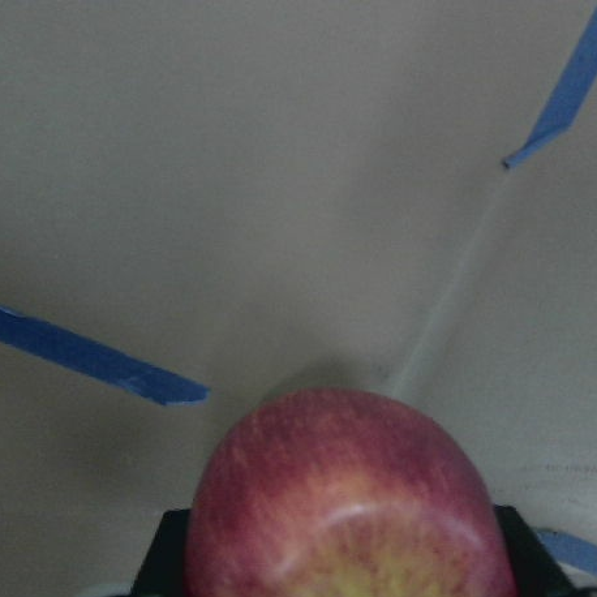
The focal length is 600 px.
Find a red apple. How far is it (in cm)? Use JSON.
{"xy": [343, 514], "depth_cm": 11.6}
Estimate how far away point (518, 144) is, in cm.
17.4
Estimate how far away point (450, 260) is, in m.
0.177
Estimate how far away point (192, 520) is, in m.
0.132
